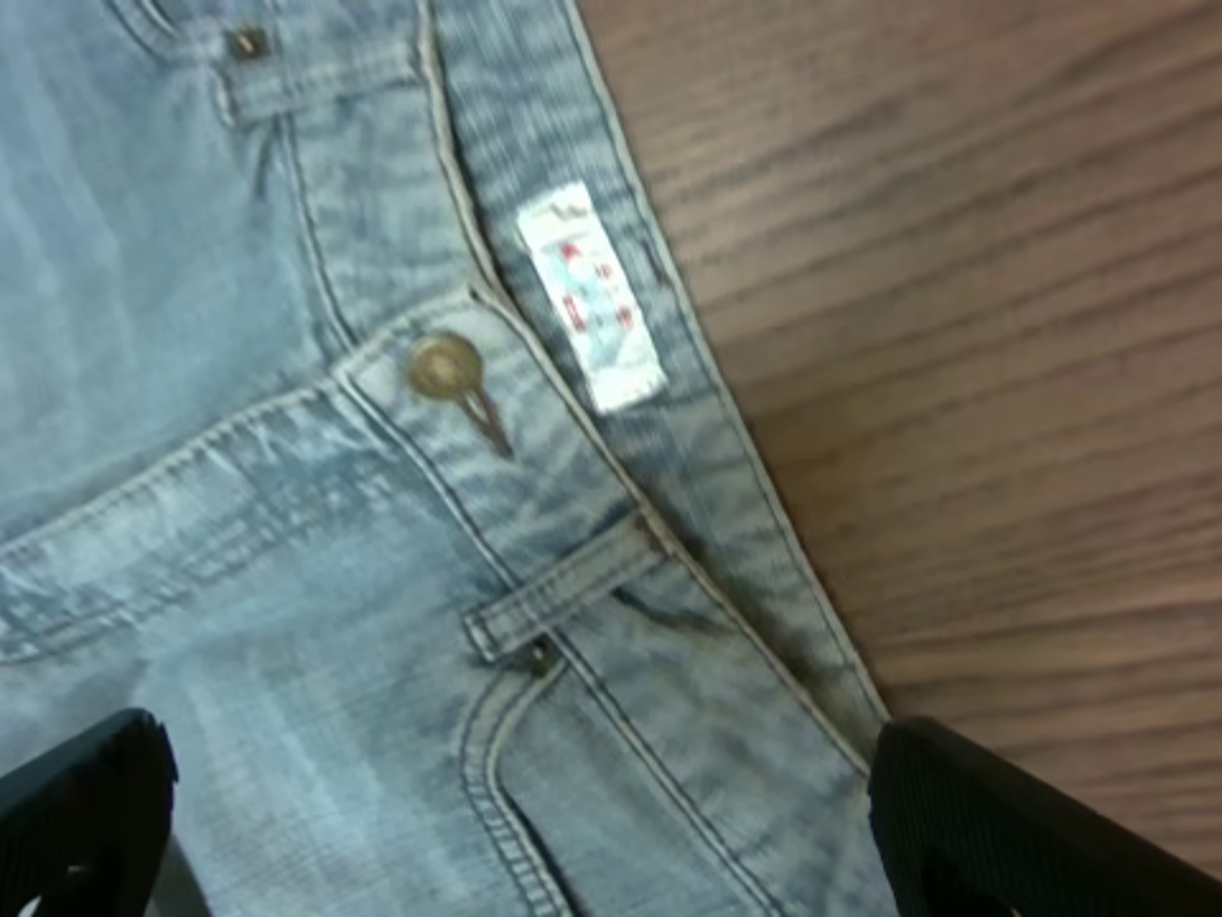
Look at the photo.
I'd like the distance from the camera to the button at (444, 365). around 8.2 inches
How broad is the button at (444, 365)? around 0.7 inches
